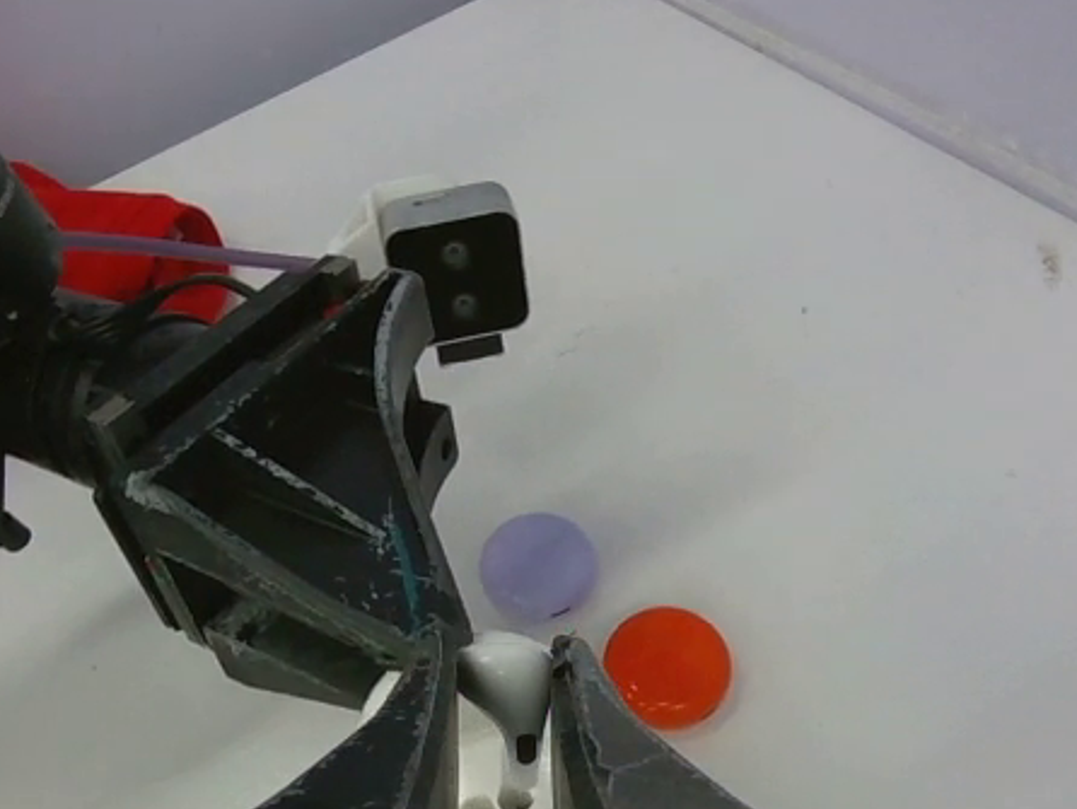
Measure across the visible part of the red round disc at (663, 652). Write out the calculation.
Actual size ≈ 4.7 cm
Opposite edges: (640, 611), (701, 718)
Size in the image = √((701 − 640)² + (718 − 611)²) = 123 px
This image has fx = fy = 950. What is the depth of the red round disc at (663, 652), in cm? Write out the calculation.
Depth = focal length × actual size ÷ size in the image = 950 × 4.7 ÷ 123 = 36.3 cm
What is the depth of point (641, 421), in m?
0.450
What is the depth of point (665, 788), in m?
0.087
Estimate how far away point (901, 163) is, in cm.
52.7
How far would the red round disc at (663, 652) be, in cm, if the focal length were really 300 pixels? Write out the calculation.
Depth = focal length × actual size ÷ size in the image = 300 × 4.7 ÷ 123 = 11.5 cm
